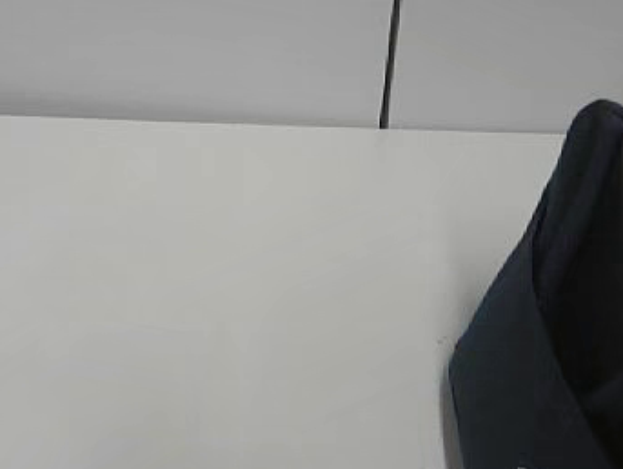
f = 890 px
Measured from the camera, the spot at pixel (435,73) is 25.6 in away.
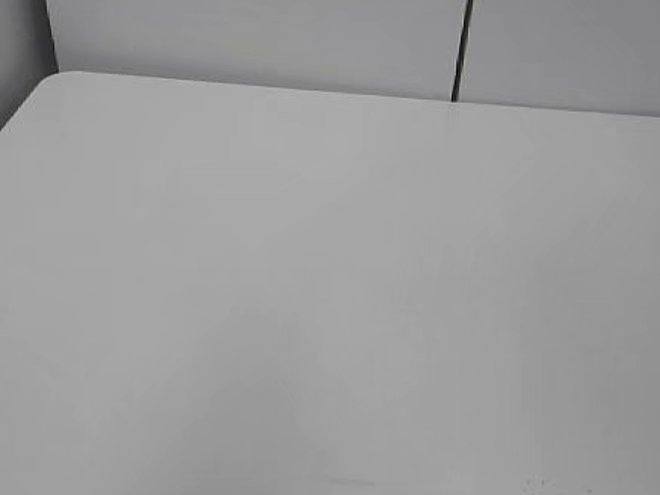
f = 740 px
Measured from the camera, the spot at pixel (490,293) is 17.6 in away.
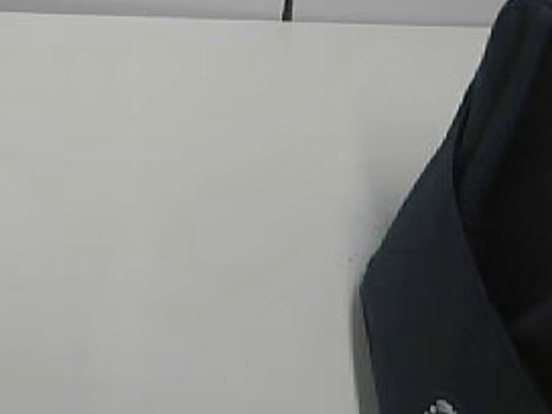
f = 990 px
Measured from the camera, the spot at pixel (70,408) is 16.6 in away.
